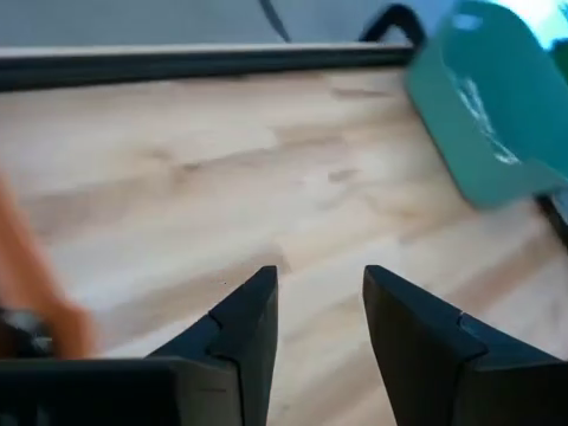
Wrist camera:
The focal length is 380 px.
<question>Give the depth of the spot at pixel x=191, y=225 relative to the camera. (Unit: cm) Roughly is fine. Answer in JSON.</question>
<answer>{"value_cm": 34}</answer>
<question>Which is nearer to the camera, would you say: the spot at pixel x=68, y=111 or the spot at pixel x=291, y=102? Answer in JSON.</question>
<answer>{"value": "spot at pixel x=68, y=111"}</answer>
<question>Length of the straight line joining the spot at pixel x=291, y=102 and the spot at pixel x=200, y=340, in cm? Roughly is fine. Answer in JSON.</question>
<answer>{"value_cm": 42}</answer>
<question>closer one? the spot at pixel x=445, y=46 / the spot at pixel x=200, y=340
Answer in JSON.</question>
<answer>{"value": "spot at pixel x=200, y=340"}</answer>
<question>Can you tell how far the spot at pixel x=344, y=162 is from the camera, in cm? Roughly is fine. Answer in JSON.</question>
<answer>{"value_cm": 45}</answer>
